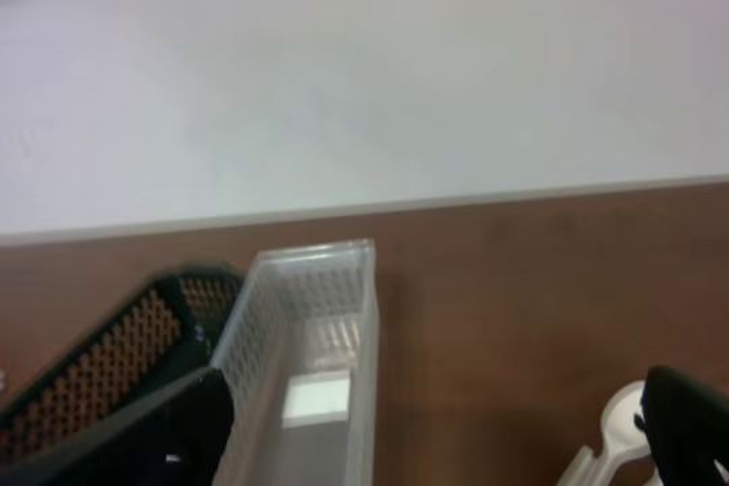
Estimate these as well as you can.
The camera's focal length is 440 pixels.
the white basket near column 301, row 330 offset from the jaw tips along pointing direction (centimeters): 33
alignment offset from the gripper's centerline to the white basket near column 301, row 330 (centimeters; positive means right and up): (-14, -22)
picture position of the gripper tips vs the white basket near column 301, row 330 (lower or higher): lower
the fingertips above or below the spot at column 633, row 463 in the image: above
